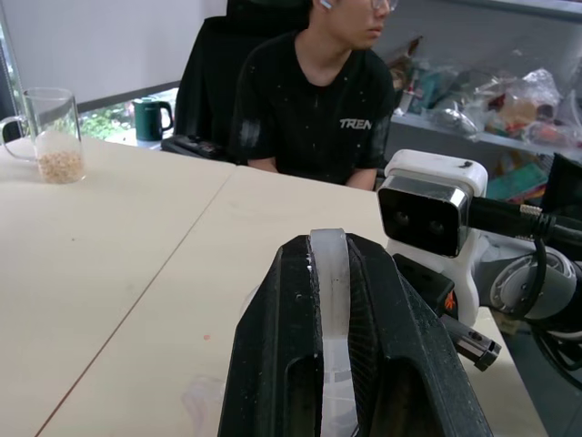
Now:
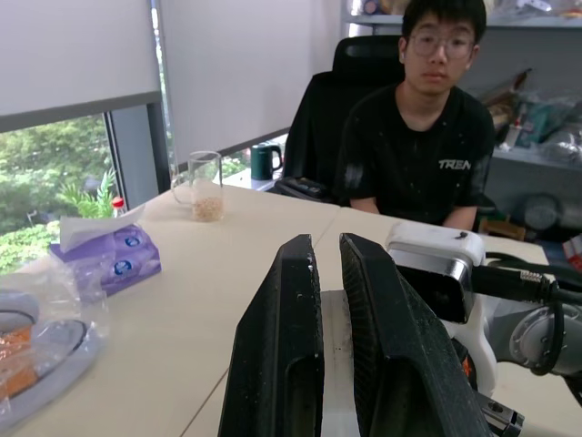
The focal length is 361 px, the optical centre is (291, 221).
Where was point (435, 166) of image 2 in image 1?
[336, 125]
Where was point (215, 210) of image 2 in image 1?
[72, 168]
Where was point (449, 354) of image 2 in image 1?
on the gripper
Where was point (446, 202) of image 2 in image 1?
[347, 164]
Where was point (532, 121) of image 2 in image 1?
[422, 88]
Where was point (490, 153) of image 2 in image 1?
[390, 113]
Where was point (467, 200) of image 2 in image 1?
[368, 162]
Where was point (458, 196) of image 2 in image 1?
[359, 157]
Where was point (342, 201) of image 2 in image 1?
[239, 162]
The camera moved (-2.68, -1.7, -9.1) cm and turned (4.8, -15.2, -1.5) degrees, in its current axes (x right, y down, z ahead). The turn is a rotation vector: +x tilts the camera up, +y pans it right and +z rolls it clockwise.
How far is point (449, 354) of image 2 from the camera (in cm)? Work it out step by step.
Same point in image 1: it moves with the camera, so can't triangulate
Depth by eye ≈ 6.2 cm
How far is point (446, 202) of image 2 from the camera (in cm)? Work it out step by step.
Same point in image 1: (347, 164)
Lens distortion: small
With the camera's turn undone = (347, 164) rotated by (-4.8, 15.2, 1.5) degrees = (452, 194)
Parallax in y = 194 − 202 = -8 px, too small to triangulate
Depth by eye ≈ 101.4 cm
